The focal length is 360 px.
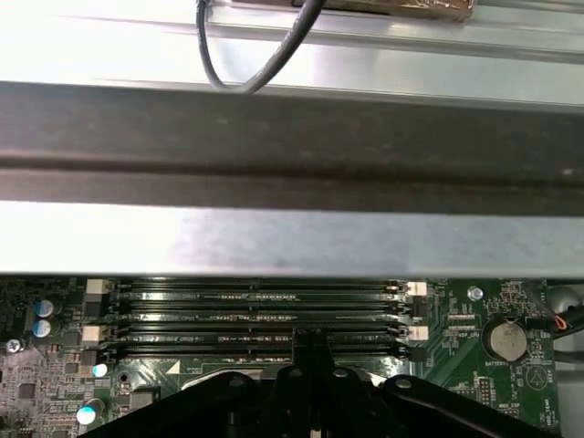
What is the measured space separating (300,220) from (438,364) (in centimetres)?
18.5

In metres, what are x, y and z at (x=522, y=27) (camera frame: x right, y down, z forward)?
(0.163, -0.139, 0.251)

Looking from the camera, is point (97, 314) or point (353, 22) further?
point (353, 22)

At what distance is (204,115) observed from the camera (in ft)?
0.119

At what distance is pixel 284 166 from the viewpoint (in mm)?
37

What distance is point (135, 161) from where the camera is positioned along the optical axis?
0.035 meters

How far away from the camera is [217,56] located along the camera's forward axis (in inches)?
8.97

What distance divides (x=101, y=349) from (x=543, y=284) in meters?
0.230

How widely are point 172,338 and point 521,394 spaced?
184 millimetres

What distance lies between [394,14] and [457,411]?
0.799 feet

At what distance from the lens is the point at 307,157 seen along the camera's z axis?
0.037 metres

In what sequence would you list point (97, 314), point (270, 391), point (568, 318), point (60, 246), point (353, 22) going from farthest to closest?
point (353, 22)
point (568, 318)
point (97, 314)
point (270, 391)
point (60, 246)

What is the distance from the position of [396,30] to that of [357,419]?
0.796 ft

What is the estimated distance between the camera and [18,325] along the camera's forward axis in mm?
172

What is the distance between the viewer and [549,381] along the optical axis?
0.632 ft

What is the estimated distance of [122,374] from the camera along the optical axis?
17.4 cm

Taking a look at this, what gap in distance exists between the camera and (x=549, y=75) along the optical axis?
249mm

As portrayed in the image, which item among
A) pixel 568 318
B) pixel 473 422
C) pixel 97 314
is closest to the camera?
pixel 473 422

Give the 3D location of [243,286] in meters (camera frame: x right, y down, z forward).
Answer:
(-0.024, 0.031, 0.183)

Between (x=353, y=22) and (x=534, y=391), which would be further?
(x=353, y=22)

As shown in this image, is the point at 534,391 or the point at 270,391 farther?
the point at 534,391

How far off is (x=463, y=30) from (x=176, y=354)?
272 millimetres

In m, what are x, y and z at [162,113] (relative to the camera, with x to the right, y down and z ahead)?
(-0.013, -0.011, 0.036)
